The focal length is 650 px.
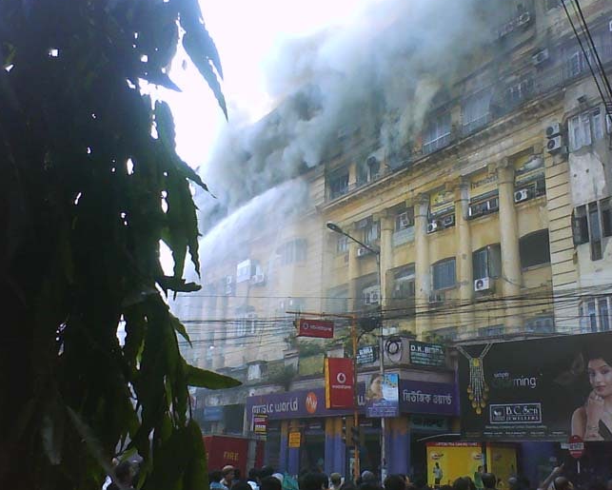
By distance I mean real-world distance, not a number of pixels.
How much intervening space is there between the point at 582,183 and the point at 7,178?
1863cm

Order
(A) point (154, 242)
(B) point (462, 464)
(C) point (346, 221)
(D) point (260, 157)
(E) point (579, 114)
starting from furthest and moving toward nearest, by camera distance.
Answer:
(D) point (260, 157), (C) point (346, 221), (E) point (579, 114), (B) point (462, 464), (A) point (154, 242)

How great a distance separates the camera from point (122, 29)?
1.47 metres

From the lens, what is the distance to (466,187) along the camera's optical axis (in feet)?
74.0

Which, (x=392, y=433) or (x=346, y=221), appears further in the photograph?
(x=346, y=221)

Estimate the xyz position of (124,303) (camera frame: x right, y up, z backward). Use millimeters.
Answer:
(-343, -111, -1229)

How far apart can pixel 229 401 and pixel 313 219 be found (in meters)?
9.18

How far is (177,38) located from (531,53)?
2129 centimetres

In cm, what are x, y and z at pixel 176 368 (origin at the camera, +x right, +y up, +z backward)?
(-26, -25, -132)

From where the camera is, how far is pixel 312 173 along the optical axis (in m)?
31.2

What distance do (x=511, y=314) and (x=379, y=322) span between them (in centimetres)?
404

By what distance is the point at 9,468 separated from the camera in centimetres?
112

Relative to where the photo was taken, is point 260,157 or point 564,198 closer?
point 564,198

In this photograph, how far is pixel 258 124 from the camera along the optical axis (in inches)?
1397

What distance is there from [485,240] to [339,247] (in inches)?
352

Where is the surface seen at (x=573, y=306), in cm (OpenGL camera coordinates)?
(727, -168, -1758)

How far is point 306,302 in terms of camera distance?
2982 centimetres

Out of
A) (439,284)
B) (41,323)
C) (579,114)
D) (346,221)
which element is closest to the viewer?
(41,323)

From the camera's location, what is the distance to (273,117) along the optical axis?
113ft

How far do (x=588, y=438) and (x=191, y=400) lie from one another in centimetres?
1404

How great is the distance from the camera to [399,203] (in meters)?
25.4

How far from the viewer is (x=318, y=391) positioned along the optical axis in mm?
20868

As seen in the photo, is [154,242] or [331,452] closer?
[154,242]
